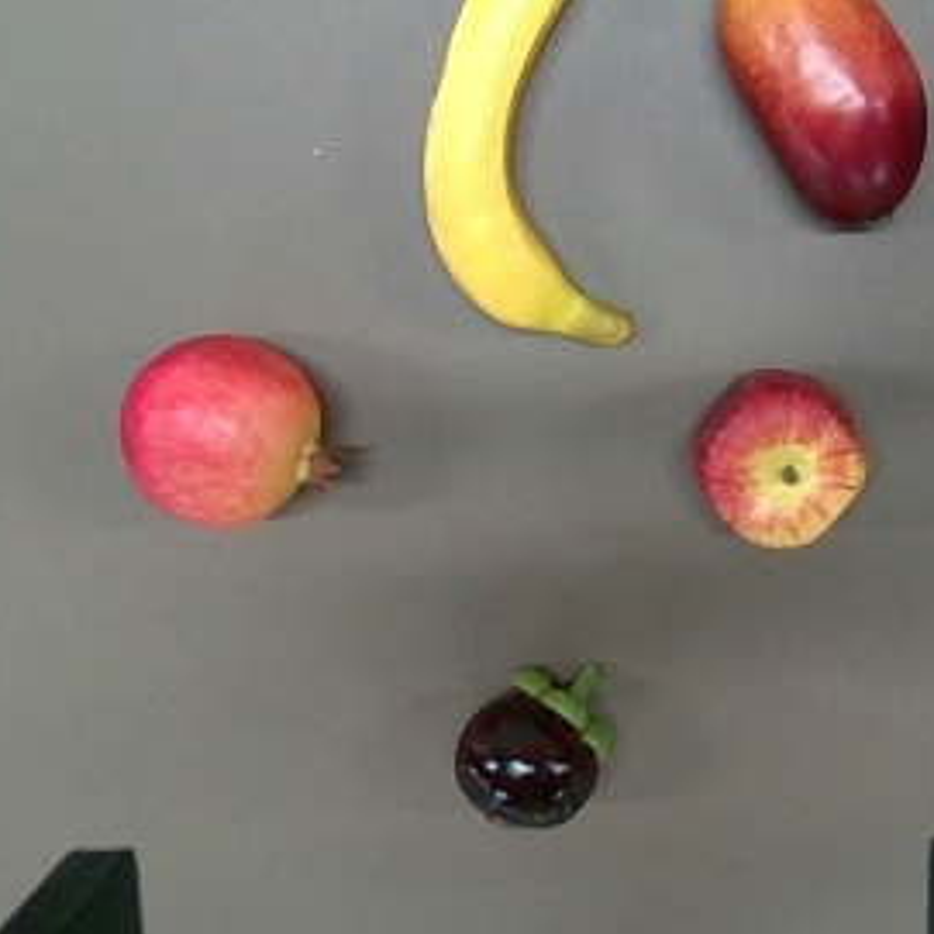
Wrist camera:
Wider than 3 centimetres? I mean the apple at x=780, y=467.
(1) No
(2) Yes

2

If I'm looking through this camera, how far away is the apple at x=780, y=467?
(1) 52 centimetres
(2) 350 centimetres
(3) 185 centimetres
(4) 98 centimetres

1

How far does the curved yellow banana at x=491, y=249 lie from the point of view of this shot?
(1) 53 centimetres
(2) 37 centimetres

1

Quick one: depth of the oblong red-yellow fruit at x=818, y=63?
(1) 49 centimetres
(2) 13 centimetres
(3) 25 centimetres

1

